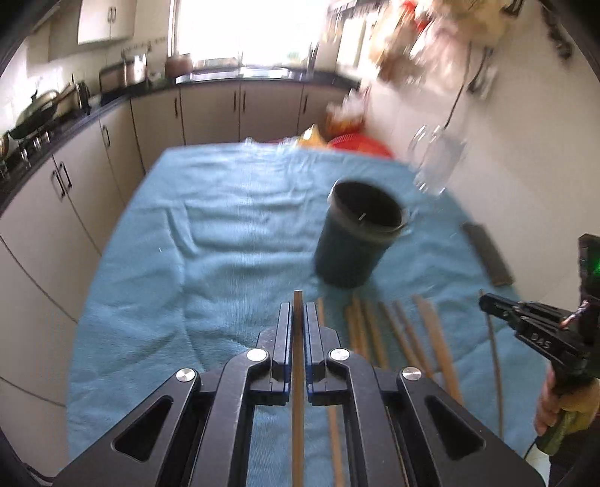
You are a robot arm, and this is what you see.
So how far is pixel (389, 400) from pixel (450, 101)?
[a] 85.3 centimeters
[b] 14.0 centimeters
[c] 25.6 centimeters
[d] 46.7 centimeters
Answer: a
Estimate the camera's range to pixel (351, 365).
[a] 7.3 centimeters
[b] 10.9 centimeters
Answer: a
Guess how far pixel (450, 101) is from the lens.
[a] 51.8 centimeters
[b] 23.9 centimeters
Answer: a
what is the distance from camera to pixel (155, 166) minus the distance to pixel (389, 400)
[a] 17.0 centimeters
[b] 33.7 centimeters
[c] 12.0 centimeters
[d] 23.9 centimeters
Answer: b
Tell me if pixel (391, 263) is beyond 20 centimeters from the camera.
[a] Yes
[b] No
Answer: a
